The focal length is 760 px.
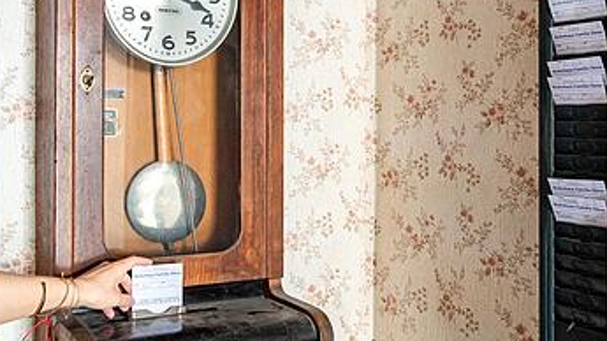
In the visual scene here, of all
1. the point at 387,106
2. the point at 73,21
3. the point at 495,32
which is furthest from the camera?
the point at 387,106

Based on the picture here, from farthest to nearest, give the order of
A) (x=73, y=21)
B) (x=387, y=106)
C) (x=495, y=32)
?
(x=387, y=106) → (x=495, y=32) → (x=73, y=21)

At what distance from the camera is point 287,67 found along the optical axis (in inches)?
56.8

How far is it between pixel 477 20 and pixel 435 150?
0.78ft

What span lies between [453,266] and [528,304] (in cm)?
18

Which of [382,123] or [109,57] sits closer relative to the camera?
[109,57]

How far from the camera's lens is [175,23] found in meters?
1.15

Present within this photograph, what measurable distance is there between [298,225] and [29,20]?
62 cm

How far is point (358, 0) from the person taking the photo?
5.05 ft

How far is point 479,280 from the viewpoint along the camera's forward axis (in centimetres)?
133

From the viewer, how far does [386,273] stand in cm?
154

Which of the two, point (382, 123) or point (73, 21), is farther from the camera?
point (382, 123)

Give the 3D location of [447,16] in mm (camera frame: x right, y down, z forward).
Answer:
(248, -270, 1387)

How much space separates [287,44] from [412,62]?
236 mm

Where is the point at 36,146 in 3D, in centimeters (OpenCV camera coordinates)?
(-44, -4, 120)

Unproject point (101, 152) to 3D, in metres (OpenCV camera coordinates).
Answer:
(-0.30, -0.03, 1.08)

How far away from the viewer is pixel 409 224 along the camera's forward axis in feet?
4.85

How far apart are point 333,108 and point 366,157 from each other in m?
0.13

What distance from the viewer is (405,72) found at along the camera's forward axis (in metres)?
1.48

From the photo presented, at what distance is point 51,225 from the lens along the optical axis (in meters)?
1.06

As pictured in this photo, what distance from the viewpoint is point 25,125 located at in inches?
47.3

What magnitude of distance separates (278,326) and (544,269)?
14.9 inches

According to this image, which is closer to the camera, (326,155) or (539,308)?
(539,308)
